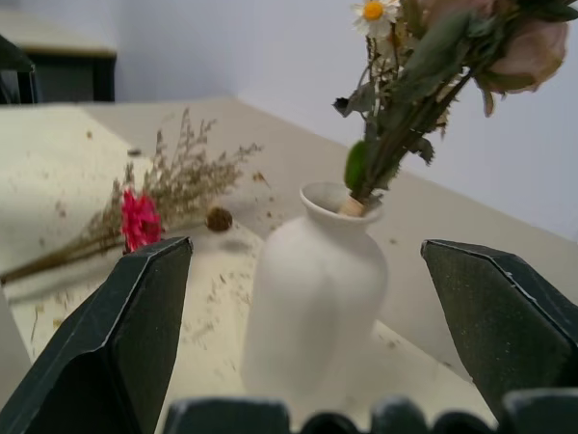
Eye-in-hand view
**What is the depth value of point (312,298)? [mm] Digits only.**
196

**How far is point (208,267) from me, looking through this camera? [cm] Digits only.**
35.7

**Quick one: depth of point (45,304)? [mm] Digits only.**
279

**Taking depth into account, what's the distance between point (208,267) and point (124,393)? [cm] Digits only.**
30.1

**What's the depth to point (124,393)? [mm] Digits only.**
61

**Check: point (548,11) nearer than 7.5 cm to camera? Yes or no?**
No

